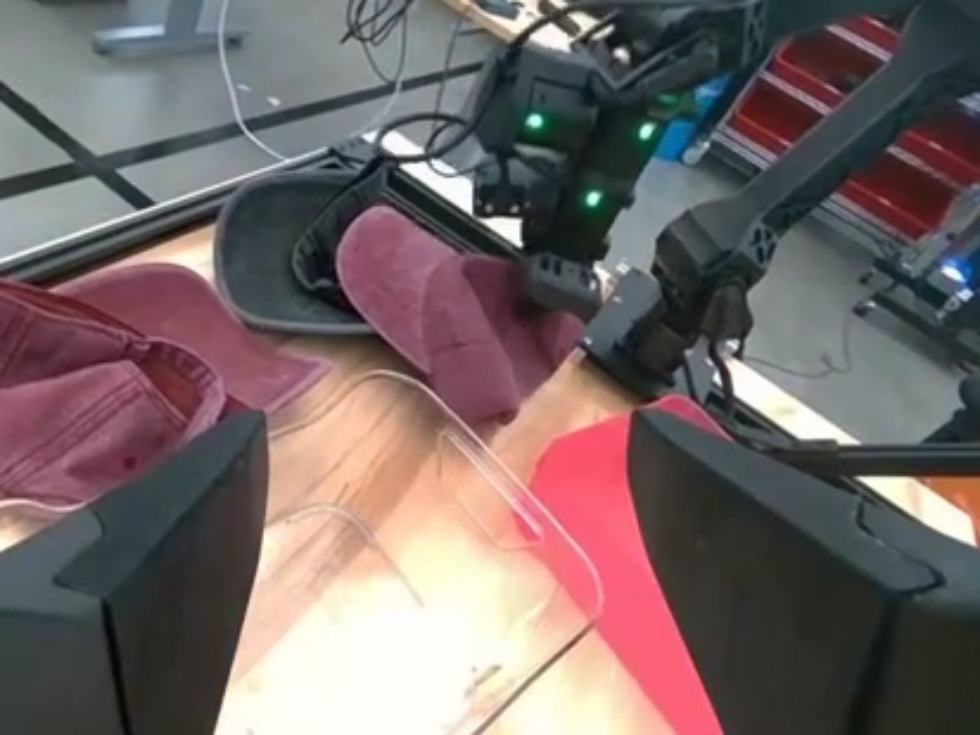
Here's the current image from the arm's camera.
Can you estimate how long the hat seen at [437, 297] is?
193 millimeters.
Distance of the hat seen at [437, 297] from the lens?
574 millimeters.
